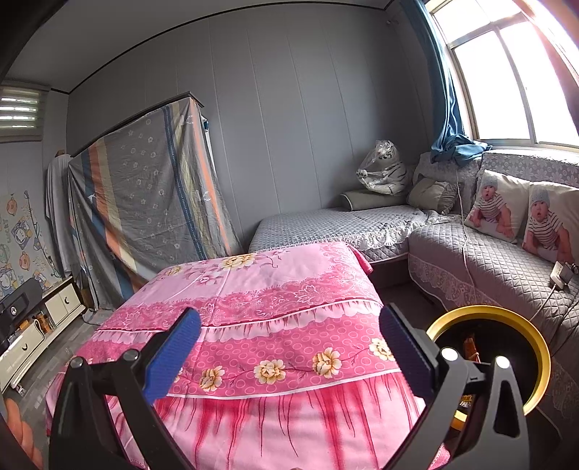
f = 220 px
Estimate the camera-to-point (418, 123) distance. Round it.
Maybe 1.88 m.
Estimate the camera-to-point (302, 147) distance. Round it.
Maybe 1.94 m.
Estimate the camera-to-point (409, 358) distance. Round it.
Maybe 0.07 m.
